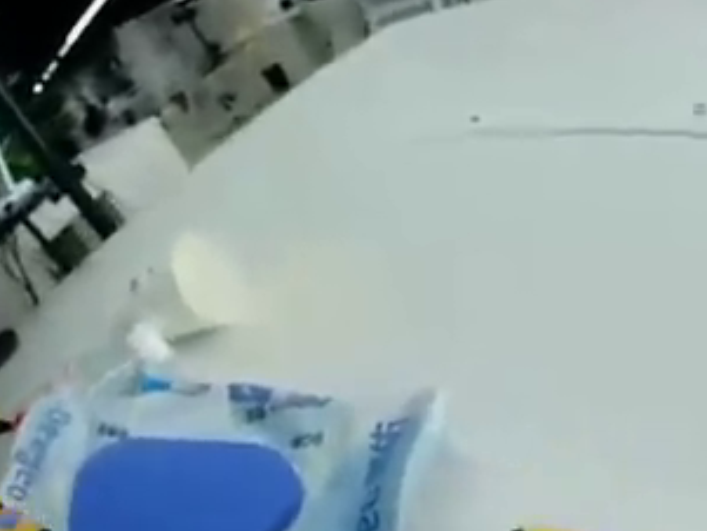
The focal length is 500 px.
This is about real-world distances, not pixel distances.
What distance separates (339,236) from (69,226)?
1.78m

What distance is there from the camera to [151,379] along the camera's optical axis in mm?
244

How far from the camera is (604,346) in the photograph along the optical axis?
0.627 feet

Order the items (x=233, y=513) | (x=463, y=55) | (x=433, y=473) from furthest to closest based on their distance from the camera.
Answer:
1. (x=463, y=55)
2. (x=433, y=473)
3. (x=233, y=513)

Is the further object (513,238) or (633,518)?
(513,238)

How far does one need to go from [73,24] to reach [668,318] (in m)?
5.49

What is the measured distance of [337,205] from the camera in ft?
1.34

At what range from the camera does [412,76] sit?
2.051ft

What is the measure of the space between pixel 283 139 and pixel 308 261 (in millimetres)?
344

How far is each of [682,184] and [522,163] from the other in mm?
120

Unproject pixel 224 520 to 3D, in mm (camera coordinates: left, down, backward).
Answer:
(44, 91, -157)

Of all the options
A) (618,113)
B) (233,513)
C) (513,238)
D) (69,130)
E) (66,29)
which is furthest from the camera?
(69,130)

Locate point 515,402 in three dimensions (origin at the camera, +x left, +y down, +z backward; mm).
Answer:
(-68, 54, -191)

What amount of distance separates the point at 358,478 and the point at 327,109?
1.921 feet

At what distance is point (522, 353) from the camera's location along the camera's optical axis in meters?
0.21

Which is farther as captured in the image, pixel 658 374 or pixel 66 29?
pixel 66 29

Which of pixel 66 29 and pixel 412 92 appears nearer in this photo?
pixel 412 92

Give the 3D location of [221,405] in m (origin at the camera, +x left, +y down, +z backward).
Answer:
(0.060, 0.065, -0.219)

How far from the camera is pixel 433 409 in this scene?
166 millimetres

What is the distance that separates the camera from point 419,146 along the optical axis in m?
0.43

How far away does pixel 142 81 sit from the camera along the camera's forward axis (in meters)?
4.70

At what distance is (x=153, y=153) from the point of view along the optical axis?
2.03 m

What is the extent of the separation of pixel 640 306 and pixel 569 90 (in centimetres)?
27.0
